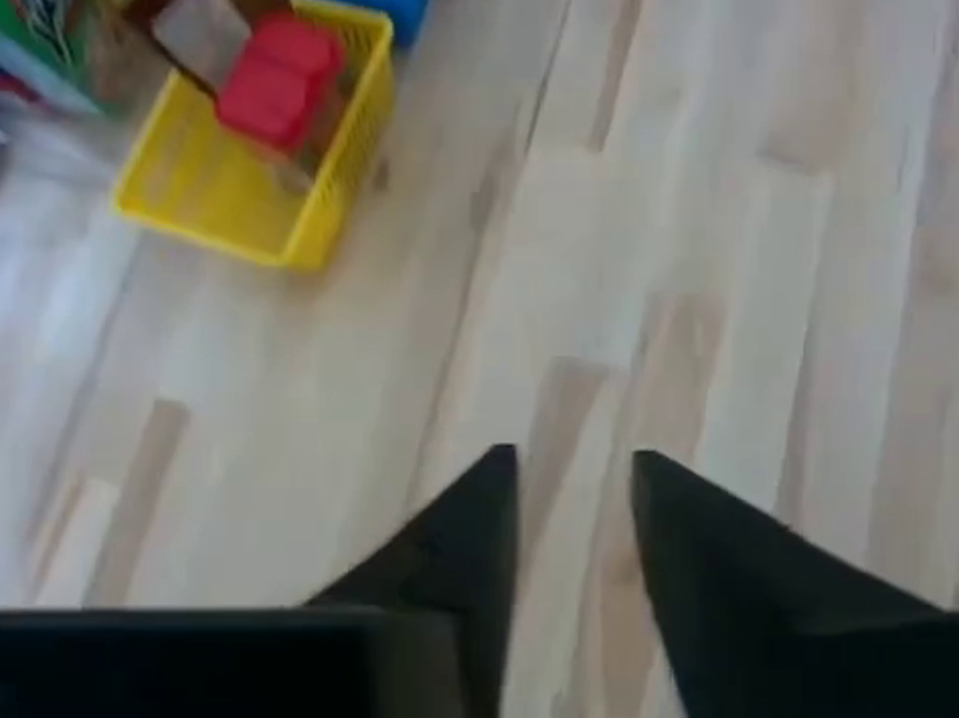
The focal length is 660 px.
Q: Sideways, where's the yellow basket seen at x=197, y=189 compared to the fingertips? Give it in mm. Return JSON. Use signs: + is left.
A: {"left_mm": 201}
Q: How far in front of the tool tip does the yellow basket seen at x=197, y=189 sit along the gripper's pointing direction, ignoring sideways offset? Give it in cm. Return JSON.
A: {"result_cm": 30.3}
